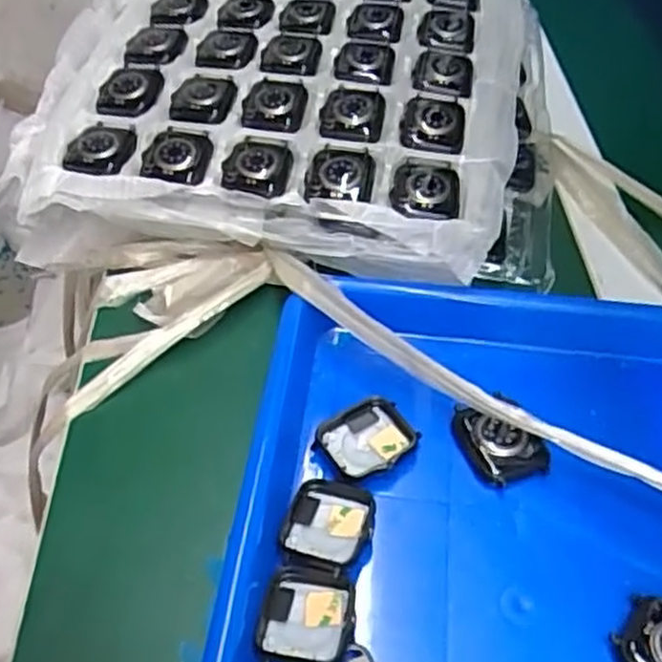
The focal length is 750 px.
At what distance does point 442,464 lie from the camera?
373mm

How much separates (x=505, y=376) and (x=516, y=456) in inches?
2.97

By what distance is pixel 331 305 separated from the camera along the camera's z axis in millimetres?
402

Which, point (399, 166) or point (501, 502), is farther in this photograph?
point (399, 166)

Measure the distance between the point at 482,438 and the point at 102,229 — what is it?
0.253 m

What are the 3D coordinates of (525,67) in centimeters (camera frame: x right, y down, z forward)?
(13.9, -18.9, 54.4)

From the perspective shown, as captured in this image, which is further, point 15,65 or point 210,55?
point 15,65

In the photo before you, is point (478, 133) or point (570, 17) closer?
point (478, 133)

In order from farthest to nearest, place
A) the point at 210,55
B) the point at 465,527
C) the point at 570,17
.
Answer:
the point at 570,17
the point at 210,55
the point at 465,527

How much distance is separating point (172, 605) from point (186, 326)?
152mm

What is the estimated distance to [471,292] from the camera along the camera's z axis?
41.6 centimetres

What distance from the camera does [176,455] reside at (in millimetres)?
384

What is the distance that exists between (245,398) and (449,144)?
190 mm

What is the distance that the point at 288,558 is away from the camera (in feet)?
1.086

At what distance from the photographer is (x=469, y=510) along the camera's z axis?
0.359m

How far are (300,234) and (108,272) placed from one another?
12.6 centimetres

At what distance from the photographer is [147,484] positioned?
1.221ft

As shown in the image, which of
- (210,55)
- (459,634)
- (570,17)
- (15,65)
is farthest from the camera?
(15,65)

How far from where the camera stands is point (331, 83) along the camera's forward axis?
1.563 feet

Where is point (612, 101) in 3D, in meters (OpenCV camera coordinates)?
(0.386, -0.316, 1.051)

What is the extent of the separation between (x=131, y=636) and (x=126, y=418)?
0.115 meters

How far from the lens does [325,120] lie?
0.459 metres

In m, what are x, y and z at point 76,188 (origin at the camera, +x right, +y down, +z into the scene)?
(-0.146, -0.081, 0.420)
